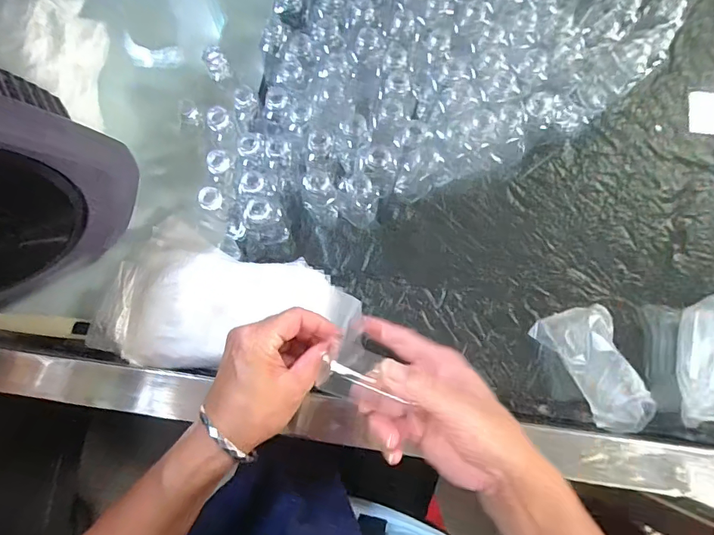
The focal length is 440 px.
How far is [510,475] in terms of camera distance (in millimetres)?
286

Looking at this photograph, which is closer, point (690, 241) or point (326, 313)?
point (326, 313)

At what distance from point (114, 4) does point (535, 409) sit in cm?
63.8

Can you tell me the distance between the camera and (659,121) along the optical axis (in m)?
0.469

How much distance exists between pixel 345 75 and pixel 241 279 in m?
0.204

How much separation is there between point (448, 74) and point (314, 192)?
0.519ft

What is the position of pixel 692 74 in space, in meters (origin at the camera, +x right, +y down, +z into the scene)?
(0.341, -0.198, 0.478)

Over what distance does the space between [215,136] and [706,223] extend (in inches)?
18.59

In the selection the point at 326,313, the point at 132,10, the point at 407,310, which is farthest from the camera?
the point at 132,10

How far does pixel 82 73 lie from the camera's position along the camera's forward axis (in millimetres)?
406

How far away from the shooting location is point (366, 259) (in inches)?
17.04

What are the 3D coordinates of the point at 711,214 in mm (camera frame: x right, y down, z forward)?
(340, -51, 452)

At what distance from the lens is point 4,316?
0.397 meters

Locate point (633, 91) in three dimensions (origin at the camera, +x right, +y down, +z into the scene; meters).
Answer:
(0.280, -0.180, 0.472)

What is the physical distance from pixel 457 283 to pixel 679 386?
0.672 feet

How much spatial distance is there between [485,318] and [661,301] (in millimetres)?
166

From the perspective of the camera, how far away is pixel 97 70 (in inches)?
16.91

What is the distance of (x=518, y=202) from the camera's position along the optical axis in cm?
45.1

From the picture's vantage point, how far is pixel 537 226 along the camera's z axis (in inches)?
17.68

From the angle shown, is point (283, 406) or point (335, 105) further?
point (335, 105)

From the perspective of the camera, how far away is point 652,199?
1.481 ft

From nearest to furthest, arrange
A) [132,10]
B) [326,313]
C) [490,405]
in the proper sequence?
[490,405]
[326,313]
[132,10]
